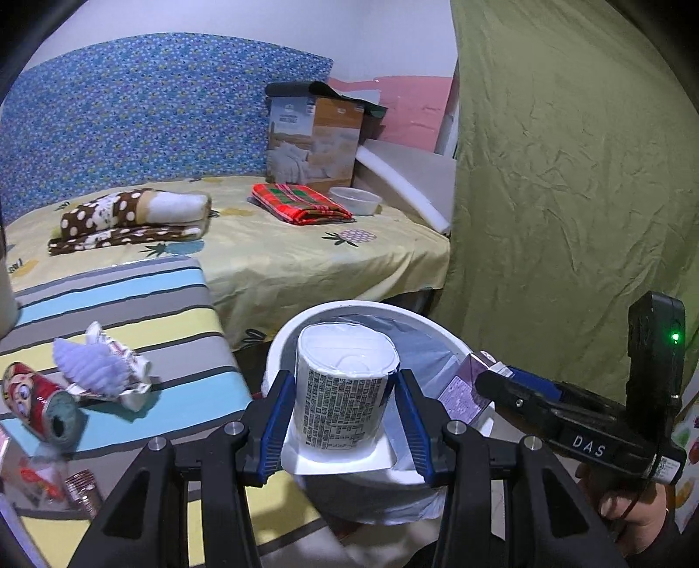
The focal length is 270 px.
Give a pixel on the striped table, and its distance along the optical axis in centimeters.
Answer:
(131, 297), 26.5 centimeters

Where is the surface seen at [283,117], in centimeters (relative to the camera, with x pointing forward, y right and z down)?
(103.9, -30.2, -90.7)

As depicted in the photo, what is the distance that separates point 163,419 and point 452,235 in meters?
1.012

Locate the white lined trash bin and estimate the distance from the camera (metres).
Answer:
(434,329), 0.346 metres

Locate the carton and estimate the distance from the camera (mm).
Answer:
(463, 390), 174 mm

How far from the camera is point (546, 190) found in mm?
635

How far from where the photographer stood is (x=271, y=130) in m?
1.139

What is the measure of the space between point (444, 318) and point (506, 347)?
11.12 inches

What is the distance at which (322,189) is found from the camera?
119.8 centimetres

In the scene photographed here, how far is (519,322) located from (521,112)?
757 millimetres

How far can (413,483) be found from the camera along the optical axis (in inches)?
6.46

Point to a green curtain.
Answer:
(567, 197)

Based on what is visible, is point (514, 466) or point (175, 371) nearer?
point (514, 466)

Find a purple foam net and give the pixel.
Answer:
(92, 365)

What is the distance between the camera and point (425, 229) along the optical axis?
1013 mm

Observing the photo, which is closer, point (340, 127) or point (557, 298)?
point (557, 298)

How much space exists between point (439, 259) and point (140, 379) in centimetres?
91.1

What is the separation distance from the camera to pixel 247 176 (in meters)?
1.296

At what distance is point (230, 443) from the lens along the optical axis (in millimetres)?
69

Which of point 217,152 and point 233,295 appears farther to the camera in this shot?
point 217,152

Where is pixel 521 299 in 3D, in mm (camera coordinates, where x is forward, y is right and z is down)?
(800, 612, -24)

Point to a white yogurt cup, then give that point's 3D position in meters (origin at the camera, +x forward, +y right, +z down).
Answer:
[344, 393], at (0.104, -0.001, 0.035)

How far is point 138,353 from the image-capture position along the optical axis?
0.673 feet
